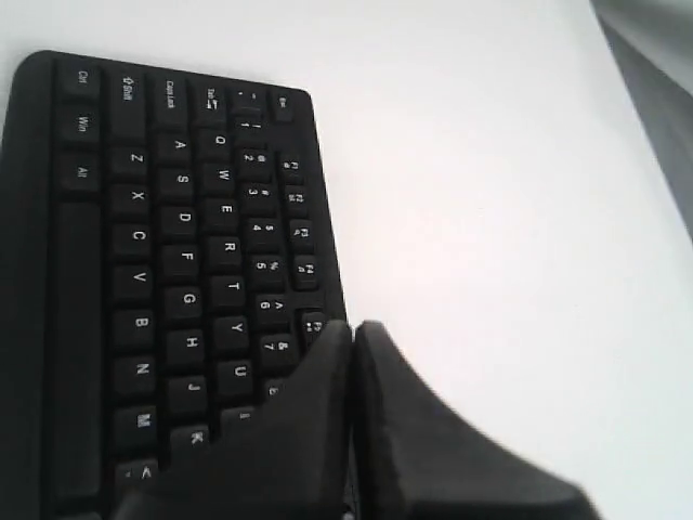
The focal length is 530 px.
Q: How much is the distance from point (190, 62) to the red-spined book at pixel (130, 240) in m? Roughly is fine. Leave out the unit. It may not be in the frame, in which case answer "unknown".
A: unknown
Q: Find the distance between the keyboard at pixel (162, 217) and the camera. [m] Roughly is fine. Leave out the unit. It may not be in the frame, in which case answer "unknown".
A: 0.23
